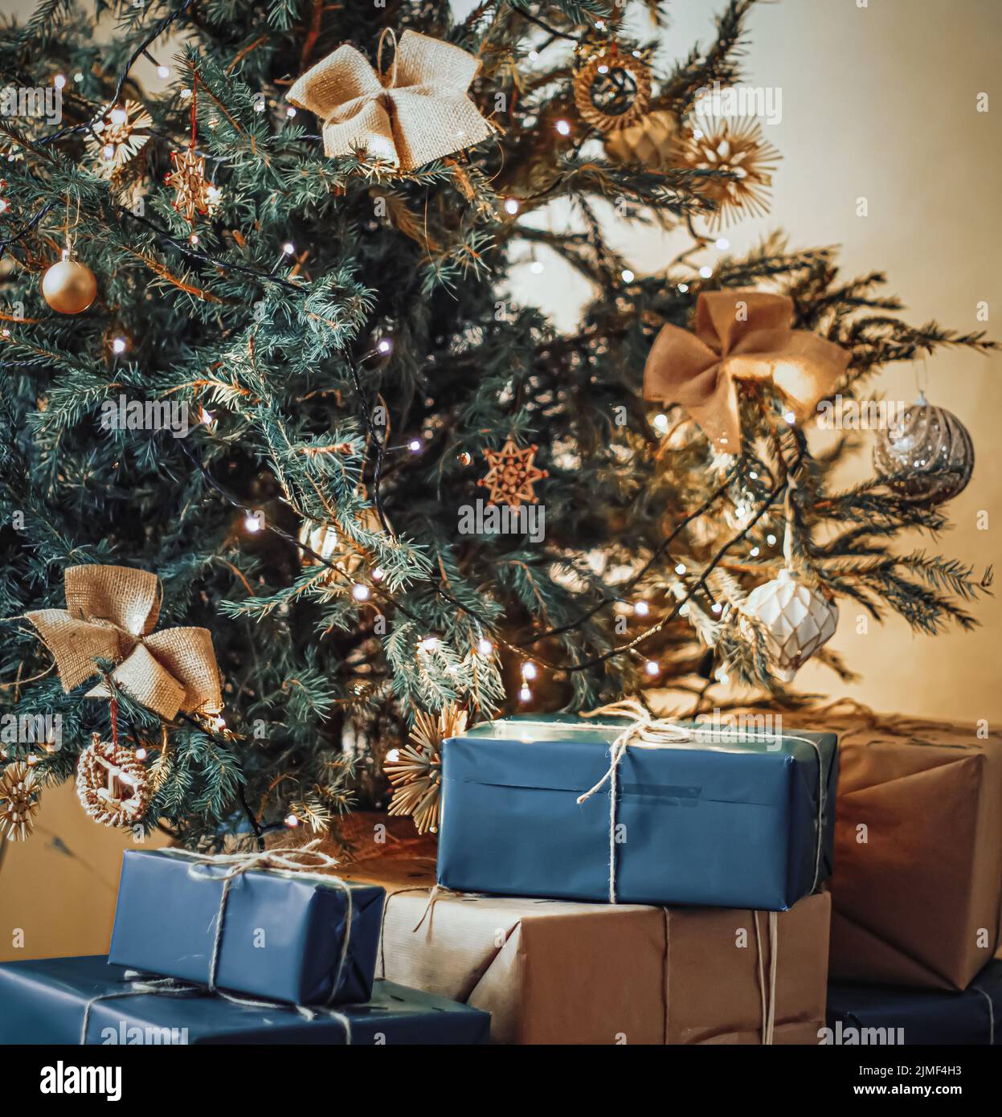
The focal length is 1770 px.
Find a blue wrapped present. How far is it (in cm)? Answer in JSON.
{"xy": [649, 822], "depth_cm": 122.6}
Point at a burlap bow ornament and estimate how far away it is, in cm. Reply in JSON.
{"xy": [740, 358], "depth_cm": 142.8}
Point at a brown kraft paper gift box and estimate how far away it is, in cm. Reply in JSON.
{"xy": [606, 964], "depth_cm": 120.6}
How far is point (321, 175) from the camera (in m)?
1.253
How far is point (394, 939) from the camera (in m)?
1.266
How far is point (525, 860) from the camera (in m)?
1.251
